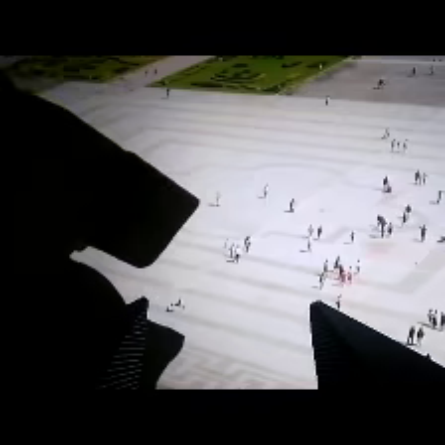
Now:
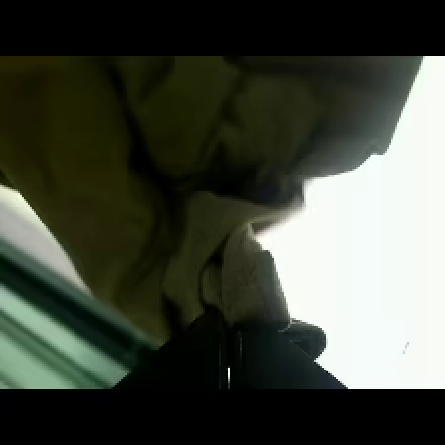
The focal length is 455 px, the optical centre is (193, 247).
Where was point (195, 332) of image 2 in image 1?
on the gripper
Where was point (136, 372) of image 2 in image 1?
on the gripper
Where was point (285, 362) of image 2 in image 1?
on the gripper
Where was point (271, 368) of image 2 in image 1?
on the gripper
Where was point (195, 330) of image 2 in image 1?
on the gripper
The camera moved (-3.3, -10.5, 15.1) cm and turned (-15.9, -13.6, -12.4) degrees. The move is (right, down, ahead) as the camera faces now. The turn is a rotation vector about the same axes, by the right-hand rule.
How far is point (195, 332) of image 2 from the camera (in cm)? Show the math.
Same point in image 1: it moves with the camera, so can't triangulate
Depth by eye ~ 13.2 cm
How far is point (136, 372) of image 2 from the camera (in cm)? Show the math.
Same point in image 1: it moves with the camera, so can't triangulate
Depth by eye ~ 10.5 cm
